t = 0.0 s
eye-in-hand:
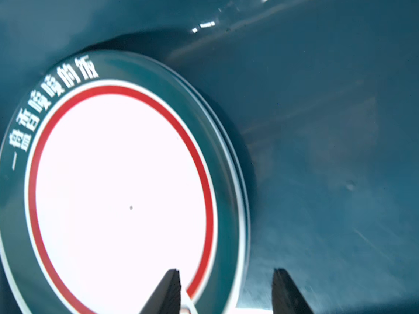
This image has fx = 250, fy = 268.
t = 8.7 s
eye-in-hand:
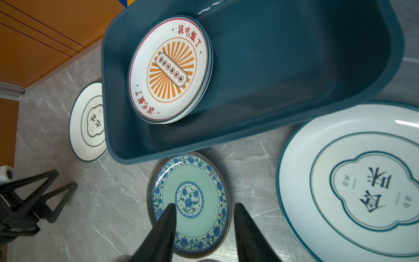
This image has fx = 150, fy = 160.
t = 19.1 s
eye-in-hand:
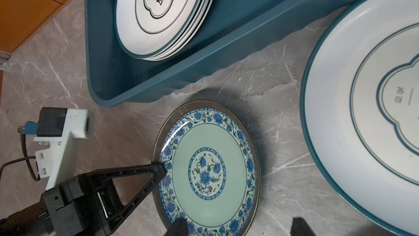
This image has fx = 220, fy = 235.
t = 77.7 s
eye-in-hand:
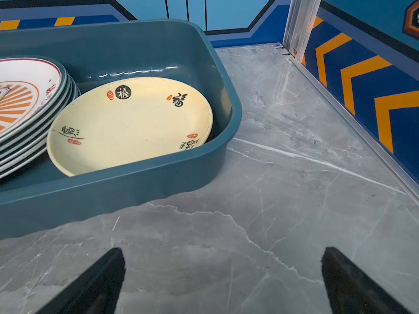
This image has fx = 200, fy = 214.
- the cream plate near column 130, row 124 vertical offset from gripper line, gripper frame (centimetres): 0.3 up
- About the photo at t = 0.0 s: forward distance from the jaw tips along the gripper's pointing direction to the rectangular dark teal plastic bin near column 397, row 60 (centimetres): 6.3
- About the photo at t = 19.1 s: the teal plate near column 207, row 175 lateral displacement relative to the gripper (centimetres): 3.4 to the left
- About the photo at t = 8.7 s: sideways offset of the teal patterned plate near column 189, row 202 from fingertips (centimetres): 2.3 to the left
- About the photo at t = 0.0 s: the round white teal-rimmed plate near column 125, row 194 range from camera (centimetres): 14.6
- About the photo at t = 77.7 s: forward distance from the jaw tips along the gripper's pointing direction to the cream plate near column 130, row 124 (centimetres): 15.0
